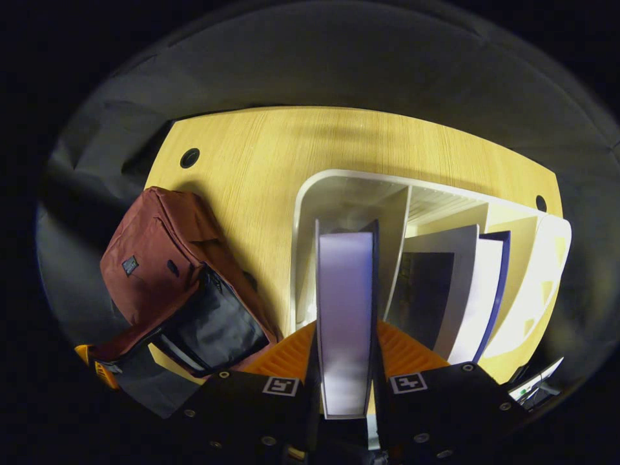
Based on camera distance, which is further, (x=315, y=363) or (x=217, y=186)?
(x=217, y=186)

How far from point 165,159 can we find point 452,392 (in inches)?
20.92

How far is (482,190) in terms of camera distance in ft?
0.865

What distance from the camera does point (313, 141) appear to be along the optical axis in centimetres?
30.8

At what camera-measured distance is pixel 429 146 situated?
283 mm

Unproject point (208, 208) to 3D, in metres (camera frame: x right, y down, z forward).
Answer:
(-0.162, -0.047, 0.312)

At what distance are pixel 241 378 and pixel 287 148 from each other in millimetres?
331

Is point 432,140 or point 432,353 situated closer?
point 432,353

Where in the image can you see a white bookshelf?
(337, 179)

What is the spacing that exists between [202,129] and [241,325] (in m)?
0.404

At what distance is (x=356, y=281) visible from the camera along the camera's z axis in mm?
102

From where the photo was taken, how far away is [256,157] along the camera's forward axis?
318mm

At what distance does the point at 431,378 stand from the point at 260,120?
1.378 ft

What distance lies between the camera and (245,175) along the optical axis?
0.316 metres

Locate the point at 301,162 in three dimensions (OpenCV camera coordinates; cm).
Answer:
(-1.5, -12.0, 30.6)

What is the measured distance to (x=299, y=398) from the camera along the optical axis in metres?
0.055

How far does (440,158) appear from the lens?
0.279 meters

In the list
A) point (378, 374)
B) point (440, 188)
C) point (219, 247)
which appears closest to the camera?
point (378, 374)
